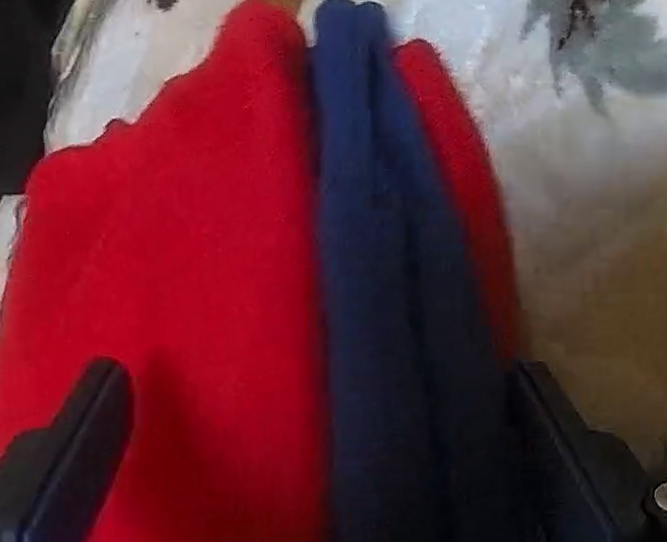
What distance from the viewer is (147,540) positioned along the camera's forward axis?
122mm

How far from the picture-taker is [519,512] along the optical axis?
100 mm

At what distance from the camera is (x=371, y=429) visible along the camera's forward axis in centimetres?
10.6

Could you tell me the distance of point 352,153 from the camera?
0.129 m

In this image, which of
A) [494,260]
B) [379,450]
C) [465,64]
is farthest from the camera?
[465,64]

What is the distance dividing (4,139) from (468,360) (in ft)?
1.381

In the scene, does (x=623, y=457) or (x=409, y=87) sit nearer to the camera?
(x=623, y=457)

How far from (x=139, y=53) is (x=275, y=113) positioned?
19.9 cm

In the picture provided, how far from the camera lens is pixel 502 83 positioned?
142 millimetres

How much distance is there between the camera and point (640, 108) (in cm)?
11.5

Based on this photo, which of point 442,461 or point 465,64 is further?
point 465,64

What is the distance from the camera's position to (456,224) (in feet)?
0.409

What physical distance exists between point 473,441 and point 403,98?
76 mm

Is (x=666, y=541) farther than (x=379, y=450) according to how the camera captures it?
No

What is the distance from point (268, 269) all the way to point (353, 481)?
0.143ft

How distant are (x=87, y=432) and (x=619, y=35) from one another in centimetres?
12.8

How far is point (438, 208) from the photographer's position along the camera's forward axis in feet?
0.409

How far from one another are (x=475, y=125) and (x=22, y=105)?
37.4cm

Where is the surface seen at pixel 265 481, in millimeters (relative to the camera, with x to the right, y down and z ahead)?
(-12, 38, 112)

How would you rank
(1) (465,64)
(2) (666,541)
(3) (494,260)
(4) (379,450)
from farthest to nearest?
(1) (465,64) → (3) (494,260) → (4) (379,450) → (2) (666,541)

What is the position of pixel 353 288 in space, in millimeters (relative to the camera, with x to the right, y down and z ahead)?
(4, 3, 116)

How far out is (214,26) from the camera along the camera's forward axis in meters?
0.237

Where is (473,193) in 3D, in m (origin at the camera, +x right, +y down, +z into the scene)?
(0.030, -0.016, 0.135)
